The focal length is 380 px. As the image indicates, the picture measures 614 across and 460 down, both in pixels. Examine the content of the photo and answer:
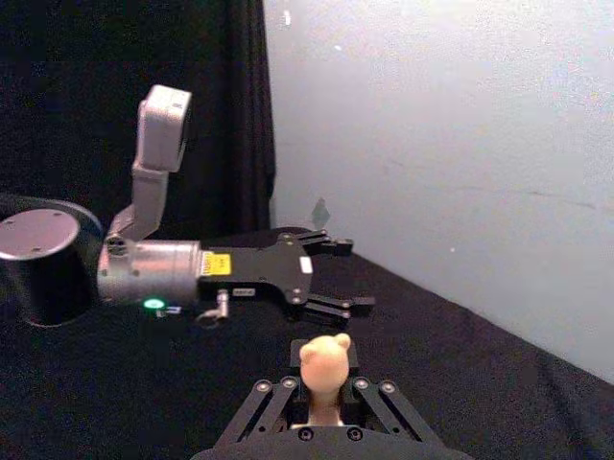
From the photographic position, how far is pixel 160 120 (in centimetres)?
21.7

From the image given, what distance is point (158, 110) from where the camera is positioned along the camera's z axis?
21.7cm

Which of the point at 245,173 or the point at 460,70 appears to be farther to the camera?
the point at 245,173

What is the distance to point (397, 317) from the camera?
1.674ft

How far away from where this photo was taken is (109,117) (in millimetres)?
843

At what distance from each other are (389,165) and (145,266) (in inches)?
17.20

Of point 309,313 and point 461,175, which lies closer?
point 309,313

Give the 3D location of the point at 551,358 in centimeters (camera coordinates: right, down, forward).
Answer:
(27.7, 14.5, 42.0)

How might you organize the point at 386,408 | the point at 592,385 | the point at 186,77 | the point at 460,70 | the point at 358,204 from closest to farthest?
1. the point at 386,408
2. the point at 592,385
3. the point at 460,70
4. the point at 358,204
5. the point at 186,77

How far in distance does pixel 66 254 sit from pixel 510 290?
0.483 m

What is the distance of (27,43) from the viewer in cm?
74.7

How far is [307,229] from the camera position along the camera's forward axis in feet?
2.851

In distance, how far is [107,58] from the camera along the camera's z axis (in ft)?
2.665

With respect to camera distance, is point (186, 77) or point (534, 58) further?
point (186, 77)

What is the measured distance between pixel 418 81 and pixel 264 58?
47.8cm

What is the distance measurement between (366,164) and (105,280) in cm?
48.1

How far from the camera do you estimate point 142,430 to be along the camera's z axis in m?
0.330

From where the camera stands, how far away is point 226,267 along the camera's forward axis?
1.067 feet

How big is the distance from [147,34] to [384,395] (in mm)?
937

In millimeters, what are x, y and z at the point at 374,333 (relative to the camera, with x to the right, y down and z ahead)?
(88, 131, 475)

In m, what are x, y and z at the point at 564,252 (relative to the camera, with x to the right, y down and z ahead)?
(0.287, 0.025, 0.413)

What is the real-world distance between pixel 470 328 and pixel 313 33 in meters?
0.601

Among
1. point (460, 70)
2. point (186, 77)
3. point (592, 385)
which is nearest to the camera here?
point (592, 385)
